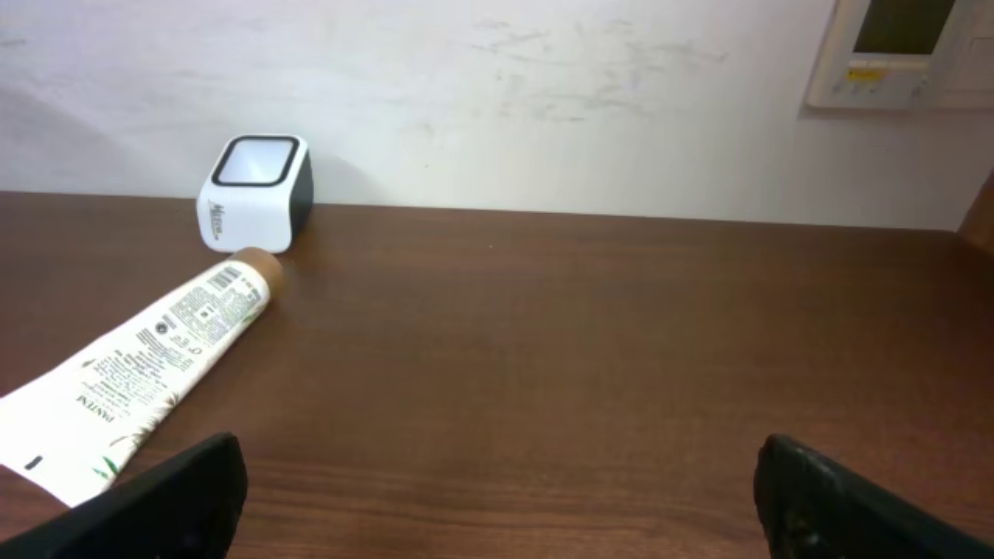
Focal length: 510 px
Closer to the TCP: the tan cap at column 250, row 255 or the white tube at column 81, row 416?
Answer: white tube
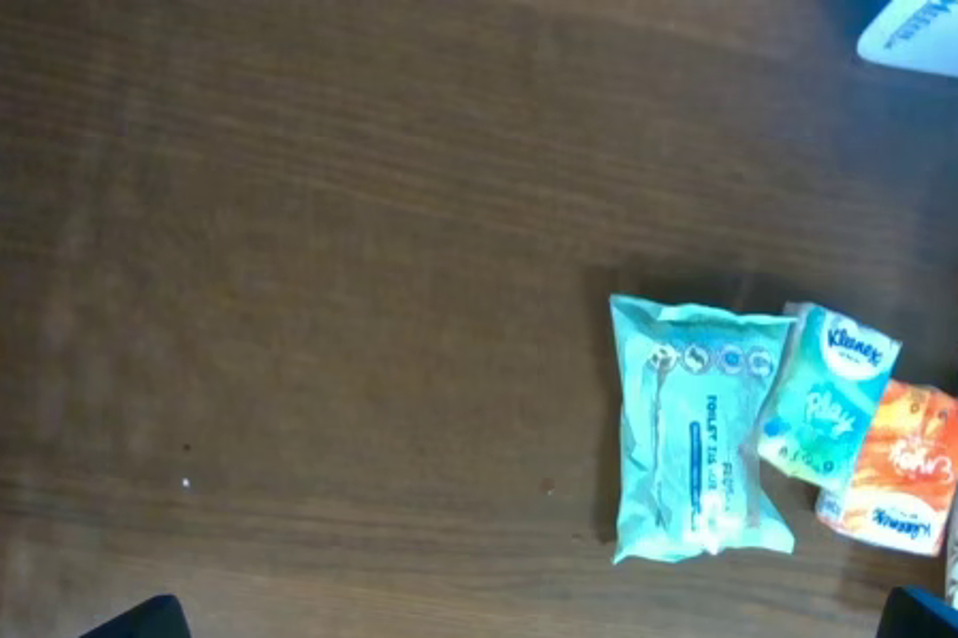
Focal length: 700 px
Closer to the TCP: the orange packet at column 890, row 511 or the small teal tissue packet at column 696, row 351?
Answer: small teal tissue packet
